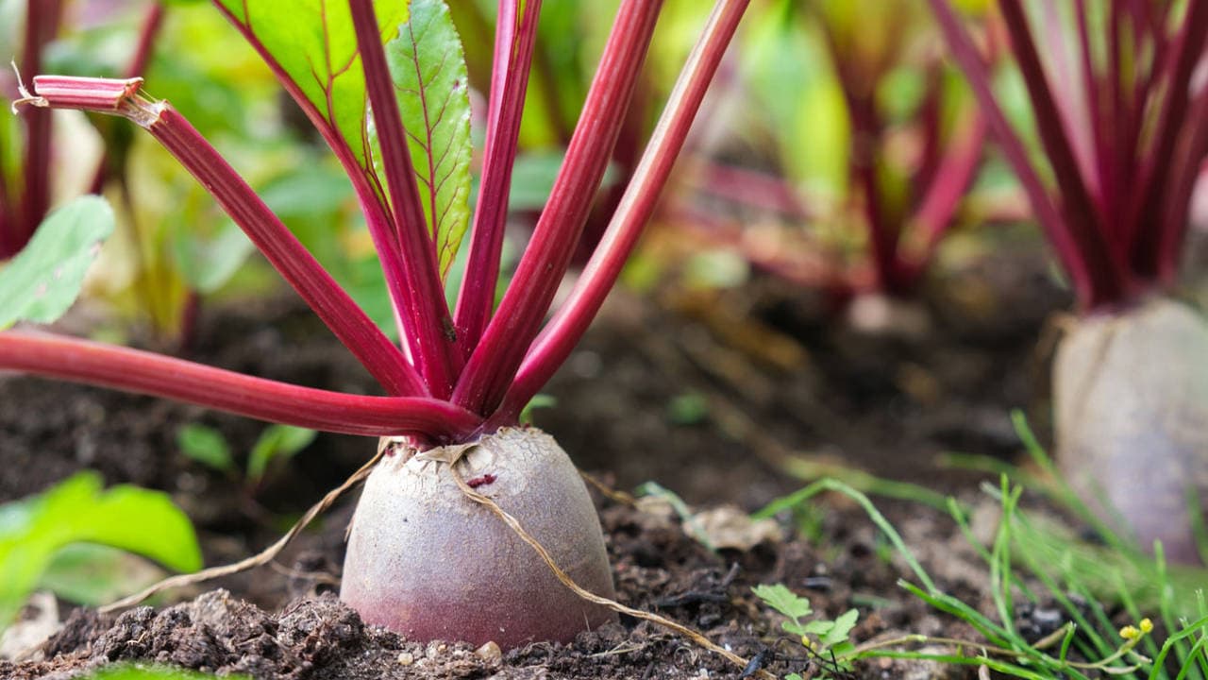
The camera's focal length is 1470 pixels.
Range to the green leaf near 97,573, in centimeters? Tell me briefly. The range from the camera to the green leaf near 97,573 is 49.8 cm.
Range to the red stem near 242,214, in centimeters? Tell me briefly. The range from the camera to the red stem near 242,214 is 34.9 cm.
Range to the spot at 1096,465, in centimeters? Tell me briefly. The range from the camera to the spot at 1096,465 is 57.2 cm.
